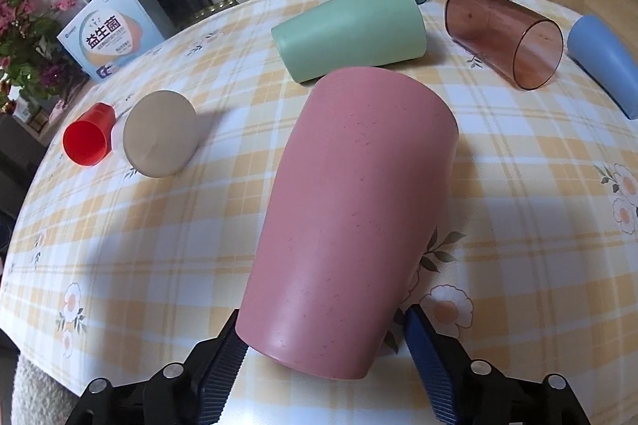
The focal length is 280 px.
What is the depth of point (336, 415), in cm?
11.2
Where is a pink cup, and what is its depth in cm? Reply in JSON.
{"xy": [352, 225], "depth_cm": 8.2}
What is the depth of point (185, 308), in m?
0.148
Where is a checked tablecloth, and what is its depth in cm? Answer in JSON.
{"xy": [534, 239], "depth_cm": 12.1}
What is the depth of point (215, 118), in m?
0.209
